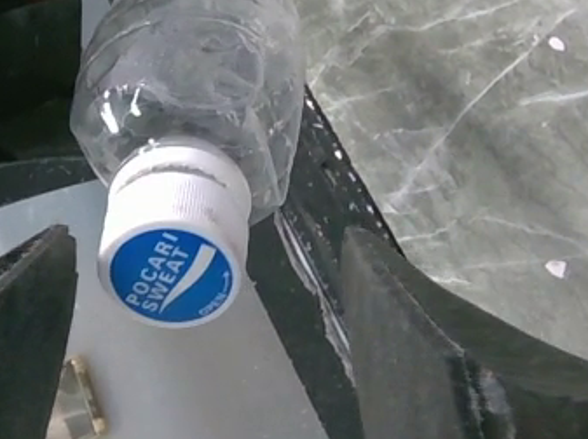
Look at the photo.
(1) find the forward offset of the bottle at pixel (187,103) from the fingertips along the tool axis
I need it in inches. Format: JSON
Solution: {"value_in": 1.4}
